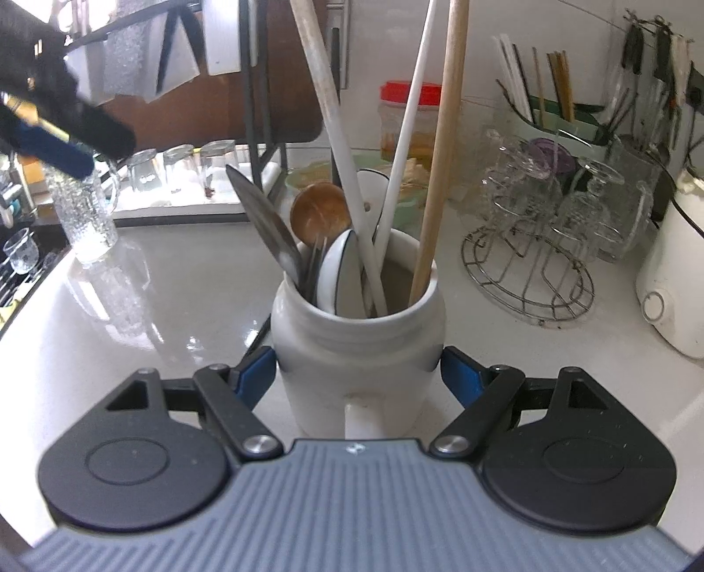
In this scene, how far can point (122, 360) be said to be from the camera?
0.228 metres

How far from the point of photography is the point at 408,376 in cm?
11.4

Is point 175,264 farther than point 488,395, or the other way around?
point 175,264

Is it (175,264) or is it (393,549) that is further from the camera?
(175,264)

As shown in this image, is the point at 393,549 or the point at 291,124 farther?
the point at 291,124

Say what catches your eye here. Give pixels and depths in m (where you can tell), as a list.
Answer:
- white ceramic jar (359, 352): 0.105 m
- wooden spoon (319, 211): 0.117 m
- white spoon (341, 273): 0.108 m
- wooden stick (440, 154): 0.102 m
- wire glass stand (541, 247)
- metal spatula (264, 216): 0.102 m

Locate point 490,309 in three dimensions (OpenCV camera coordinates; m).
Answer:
(0.129, 0.037, 0.294)

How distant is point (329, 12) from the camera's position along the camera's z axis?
1.111ft

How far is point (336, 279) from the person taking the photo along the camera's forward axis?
0.107 metres

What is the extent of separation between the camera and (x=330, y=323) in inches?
4.01

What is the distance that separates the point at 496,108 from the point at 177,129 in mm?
470

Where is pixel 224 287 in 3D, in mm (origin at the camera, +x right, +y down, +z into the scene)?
(-133, 17, 306)

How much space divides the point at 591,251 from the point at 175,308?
1.564 ft

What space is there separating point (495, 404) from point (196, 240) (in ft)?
1.260

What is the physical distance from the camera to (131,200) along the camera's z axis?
419mm

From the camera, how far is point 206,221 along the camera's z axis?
0.395 m

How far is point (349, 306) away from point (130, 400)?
78mm

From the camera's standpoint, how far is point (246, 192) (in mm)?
98
